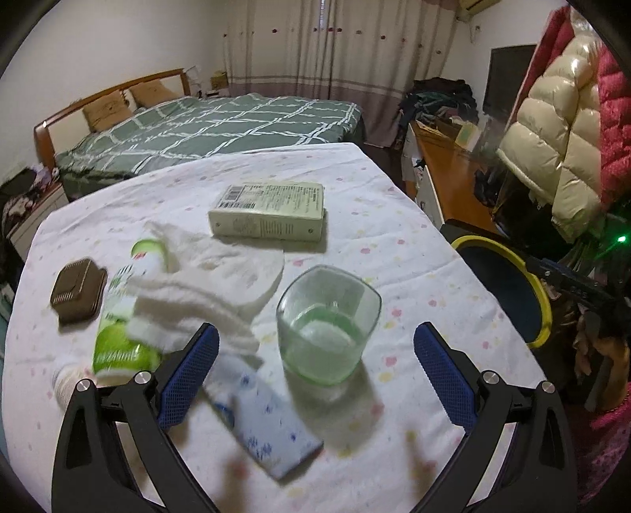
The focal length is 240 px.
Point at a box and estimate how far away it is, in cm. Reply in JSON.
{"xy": [269, 211], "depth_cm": 23.0}
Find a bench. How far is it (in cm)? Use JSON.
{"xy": [394, 253], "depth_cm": 24.8}
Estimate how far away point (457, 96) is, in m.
1.568
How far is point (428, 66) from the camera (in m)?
1.901
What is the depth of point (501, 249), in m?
0.360
